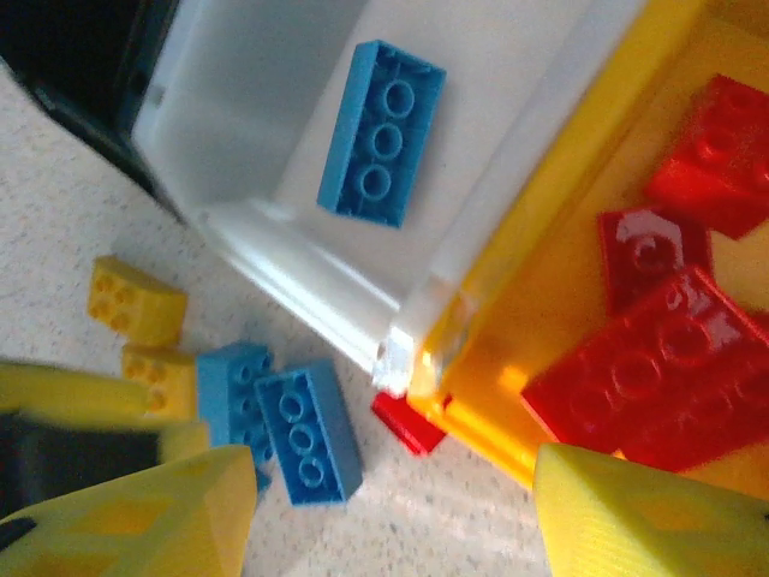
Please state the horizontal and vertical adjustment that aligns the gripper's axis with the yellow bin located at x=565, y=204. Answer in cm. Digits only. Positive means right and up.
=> (4.4, 4.0)
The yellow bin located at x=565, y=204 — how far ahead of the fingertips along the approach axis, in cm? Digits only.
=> 4.8
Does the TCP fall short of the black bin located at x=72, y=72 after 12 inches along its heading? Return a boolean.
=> False
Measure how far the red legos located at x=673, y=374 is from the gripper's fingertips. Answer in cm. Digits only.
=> 9.3
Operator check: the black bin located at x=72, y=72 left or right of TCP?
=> left
